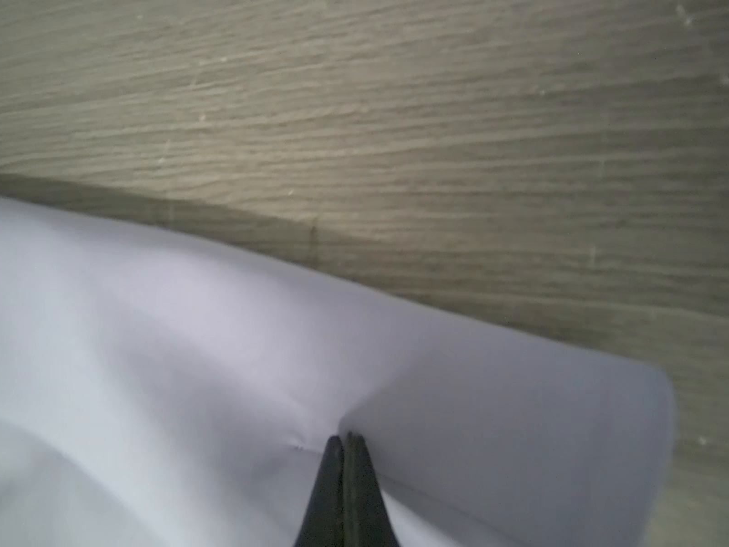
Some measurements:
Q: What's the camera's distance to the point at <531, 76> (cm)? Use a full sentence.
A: Measured from the camera, the point at <531, 76> is 8.7 centimetres away.
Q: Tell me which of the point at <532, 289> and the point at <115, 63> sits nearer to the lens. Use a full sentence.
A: In this photo, of the point at <532, 289> and the point at <115, 63>, the one closer to the camera is the point at <532, 289>.
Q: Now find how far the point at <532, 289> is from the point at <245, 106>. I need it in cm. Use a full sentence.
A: The point at <245, 106> and the point at <532, 289> are 10.9 centimetres apart.
